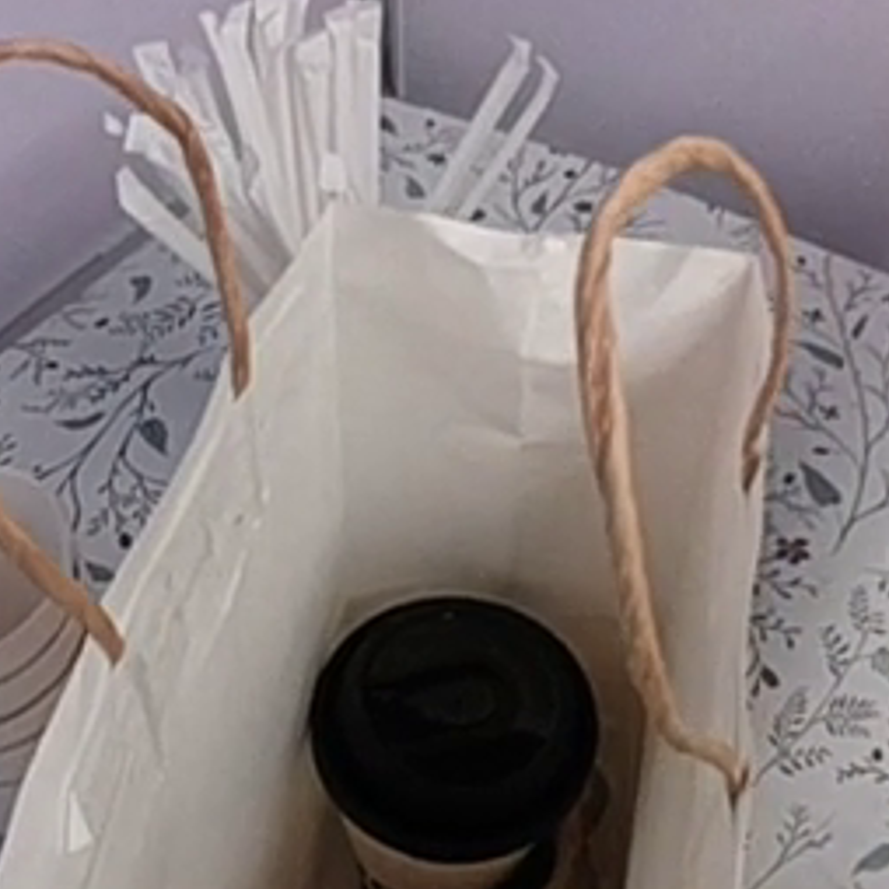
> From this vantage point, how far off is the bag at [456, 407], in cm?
32.9 cm
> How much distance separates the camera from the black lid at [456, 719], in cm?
35.4 cm
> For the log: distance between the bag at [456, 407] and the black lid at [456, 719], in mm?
92 mm
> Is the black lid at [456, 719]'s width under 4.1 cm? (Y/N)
N
